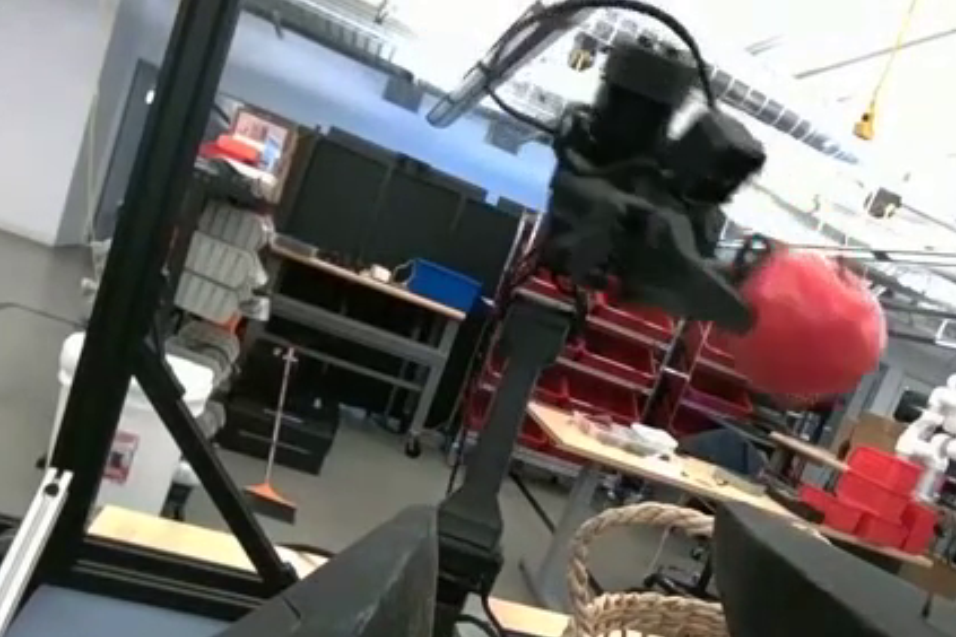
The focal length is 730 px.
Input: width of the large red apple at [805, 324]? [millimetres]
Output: 81 millimetres
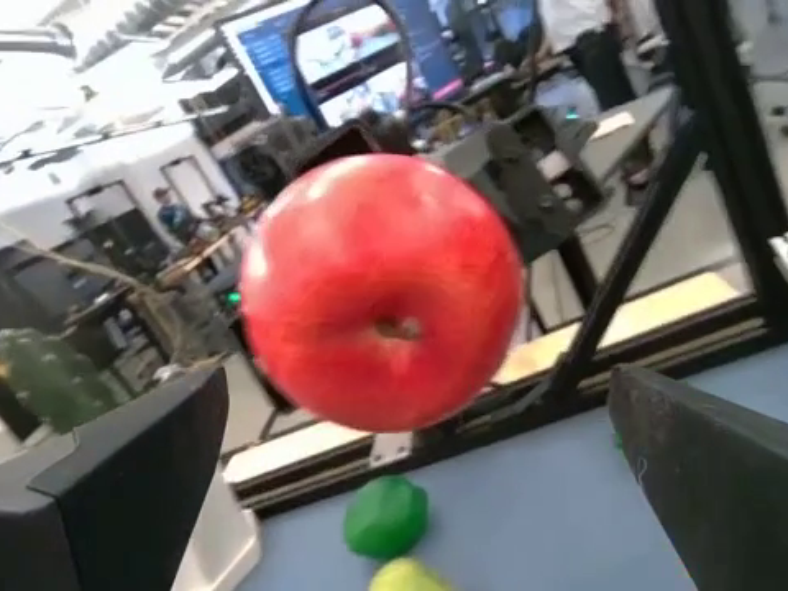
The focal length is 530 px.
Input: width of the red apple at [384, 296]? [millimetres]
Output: 74 millimetres
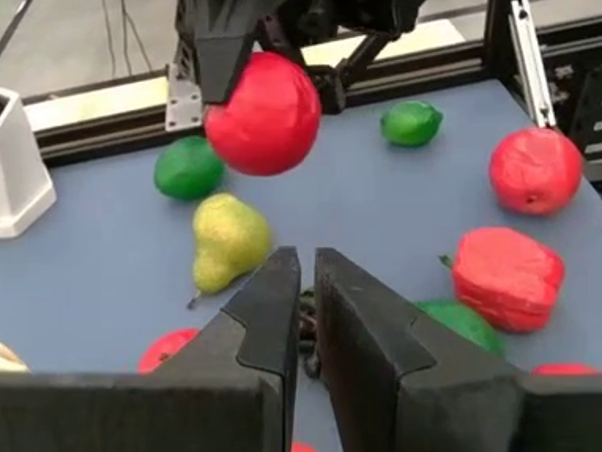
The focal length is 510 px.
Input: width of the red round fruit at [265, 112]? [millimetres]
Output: 64 millimetres
